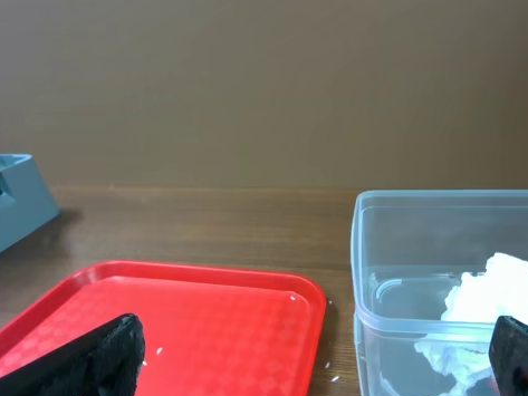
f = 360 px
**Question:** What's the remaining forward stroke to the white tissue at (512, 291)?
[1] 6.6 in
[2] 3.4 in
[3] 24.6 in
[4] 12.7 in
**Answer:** [1] 6.6 in

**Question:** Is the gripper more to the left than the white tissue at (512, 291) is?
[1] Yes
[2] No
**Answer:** [1] Yes

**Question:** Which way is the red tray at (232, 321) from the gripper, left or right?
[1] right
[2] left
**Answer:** [2] left

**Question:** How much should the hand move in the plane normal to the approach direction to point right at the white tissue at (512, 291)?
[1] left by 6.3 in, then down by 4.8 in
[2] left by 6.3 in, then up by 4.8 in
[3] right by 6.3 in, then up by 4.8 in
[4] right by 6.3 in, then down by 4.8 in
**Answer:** [4] right by 6.3 in, then down by 4.8 in

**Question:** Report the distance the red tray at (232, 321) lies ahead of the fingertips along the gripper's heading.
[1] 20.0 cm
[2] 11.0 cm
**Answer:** [1] 20.0 cm

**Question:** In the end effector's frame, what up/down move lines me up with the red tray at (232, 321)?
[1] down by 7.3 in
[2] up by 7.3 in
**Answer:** [1] down by 7.3 in

